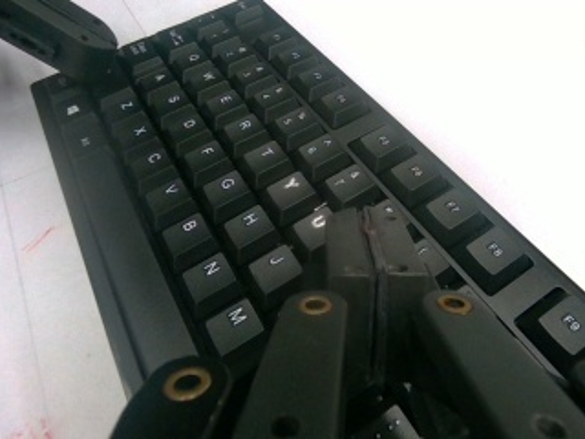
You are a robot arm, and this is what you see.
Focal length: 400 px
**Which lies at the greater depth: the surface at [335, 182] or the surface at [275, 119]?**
The surface at [275, 119]

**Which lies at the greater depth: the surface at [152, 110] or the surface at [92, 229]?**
The surface at [152, 110]

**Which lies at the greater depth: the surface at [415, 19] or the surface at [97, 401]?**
The surface at [415, 19]

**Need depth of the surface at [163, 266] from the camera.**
Around 13.5cm

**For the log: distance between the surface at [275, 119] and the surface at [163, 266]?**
Around 7.4cm

